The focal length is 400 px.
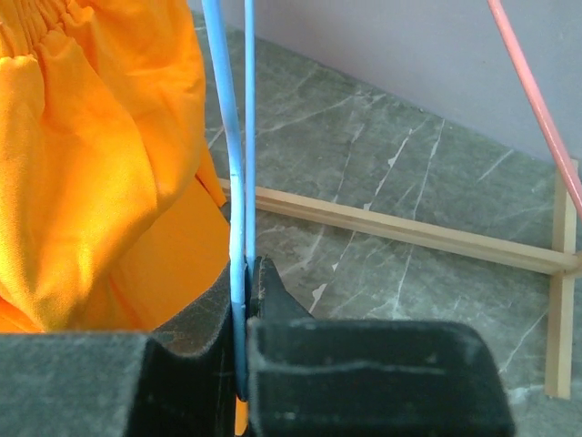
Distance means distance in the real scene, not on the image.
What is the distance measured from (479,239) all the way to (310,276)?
0.189 meters

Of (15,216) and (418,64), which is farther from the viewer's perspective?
(418,64)

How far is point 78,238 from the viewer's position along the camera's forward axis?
9.6 cm

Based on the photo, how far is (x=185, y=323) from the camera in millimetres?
81

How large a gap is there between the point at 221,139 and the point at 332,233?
196 mm

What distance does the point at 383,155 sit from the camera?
520 millimetres

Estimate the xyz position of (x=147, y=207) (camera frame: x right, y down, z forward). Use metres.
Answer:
(-0.042, -0.003, 0.113)

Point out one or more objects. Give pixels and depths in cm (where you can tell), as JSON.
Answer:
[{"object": "blue hanger", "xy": [236, 137]}, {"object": "shorts", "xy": [58, 155], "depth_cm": 10.9}]

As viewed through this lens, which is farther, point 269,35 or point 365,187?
point 269,35

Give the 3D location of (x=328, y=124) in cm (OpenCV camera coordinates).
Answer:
(5.0, -12.7, 53.7)

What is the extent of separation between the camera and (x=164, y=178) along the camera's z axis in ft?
0.408

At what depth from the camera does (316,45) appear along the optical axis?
0.543 metres

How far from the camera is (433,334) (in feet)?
0.112

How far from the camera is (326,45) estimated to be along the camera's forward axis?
0.535 metres

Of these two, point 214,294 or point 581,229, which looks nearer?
point 214,294

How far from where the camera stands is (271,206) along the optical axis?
0.474m

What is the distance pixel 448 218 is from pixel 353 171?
130 mm

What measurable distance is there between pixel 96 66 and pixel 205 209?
0.255 meters
